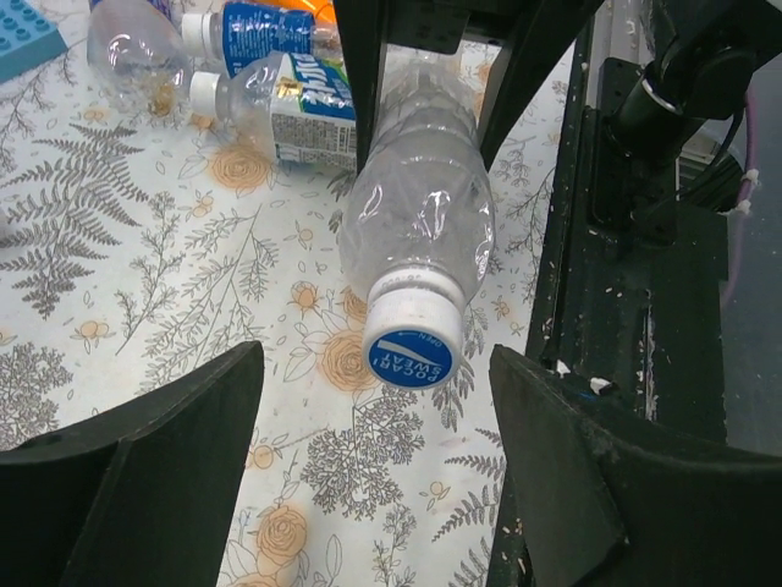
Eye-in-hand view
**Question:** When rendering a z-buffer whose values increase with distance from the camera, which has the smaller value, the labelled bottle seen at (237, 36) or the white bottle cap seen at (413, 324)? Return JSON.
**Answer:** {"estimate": "the white bottle cap"}

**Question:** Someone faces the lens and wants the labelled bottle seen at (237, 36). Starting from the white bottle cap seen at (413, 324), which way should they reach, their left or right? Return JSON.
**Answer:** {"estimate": "right"}

